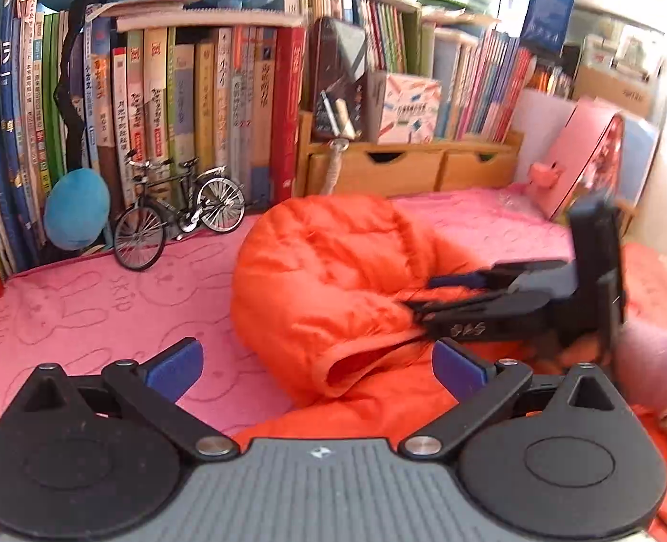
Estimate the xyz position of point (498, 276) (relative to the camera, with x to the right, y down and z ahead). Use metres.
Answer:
(0.144, 0.006, 0.287)

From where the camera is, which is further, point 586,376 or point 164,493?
point 586,376

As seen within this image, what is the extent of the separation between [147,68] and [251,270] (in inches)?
9.38

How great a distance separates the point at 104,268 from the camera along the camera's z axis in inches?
11.78

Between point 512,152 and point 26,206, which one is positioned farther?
point 512,152

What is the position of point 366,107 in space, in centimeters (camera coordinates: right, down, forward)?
(4.5, -21.5, 43.1)

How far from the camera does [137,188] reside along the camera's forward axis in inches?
13.00

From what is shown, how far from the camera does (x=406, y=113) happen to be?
17.46 inches

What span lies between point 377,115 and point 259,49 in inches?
6.83

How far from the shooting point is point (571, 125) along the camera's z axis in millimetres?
518

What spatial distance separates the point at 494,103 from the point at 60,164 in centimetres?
71.1

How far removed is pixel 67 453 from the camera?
46mm

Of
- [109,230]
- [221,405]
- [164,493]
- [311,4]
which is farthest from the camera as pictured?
[311,4]

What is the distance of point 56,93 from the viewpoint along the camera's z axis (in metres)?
0.201

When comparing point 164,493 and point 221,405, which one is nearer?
point 164,493

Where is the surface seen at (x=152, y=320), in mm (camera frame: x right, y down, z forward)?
(-148, 42, 261)

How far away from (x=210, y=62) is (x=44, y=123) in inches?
7.37

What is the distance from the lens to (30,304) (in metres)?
0.238

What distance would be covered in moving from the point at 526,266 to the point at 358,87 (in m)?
0.302

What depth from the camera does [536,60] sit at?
55.2 centimetres

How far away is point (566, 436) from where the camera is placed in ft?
0.176

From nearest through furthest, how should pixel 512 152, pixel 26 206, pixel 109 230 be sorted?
pixel 26 206, pixel 109 230, pixel 512 152

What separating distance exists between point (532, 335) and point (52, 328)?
1.190ft
